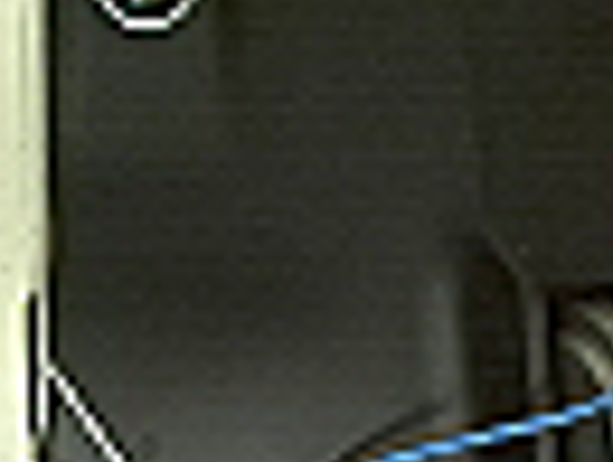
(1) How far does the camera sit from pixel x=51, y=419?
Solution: about 40.7 cm
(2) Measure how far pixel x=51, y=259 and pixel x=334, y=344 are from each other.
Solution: about 14.2 cm
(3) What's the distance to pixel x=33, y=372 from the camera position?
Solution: about 41.9 cm
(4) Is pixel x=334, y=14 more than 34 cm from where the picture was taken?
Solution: yes
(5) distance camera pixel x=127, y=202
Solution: about 42.7 cm
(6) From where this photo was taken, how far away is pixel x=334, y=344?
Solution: about 42.0 cm
